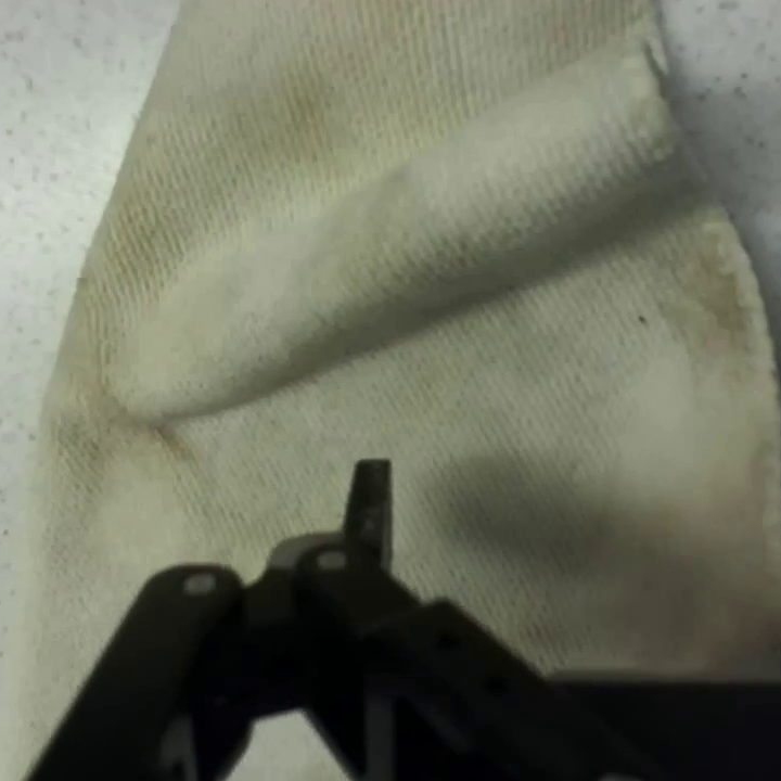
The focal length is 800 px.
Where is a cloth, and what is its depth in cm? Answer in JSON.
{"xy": [418, 274], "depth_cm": 15.2}
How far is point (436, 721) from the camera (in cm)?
8.4
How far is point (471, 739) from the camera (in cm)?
8.0
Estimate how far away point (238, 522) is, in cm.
20.0
